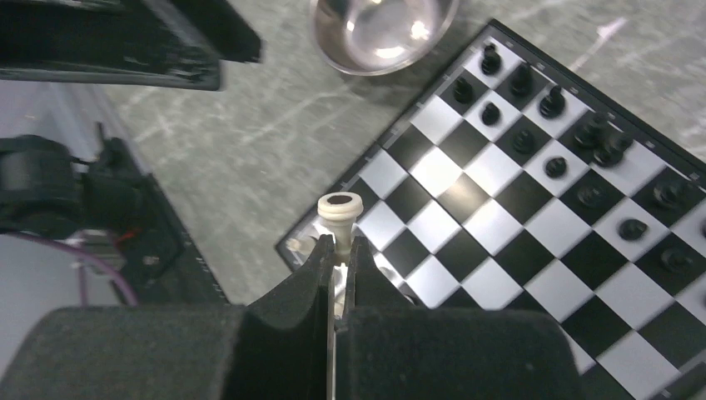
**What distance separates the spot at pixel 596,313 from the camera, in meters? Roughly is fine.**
0.25 m.

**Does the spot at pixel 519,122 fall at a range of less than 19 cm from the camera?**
No.

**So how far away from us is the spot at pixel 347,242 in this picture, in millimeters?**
139 mm.

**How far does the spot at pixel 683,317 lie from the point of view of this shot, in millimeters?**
229 mm.

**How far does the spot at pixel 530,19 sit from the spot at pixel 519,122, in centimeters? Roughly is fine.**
10 cm.

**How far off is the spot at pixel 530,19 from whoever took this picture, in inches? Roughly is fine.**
12 in.

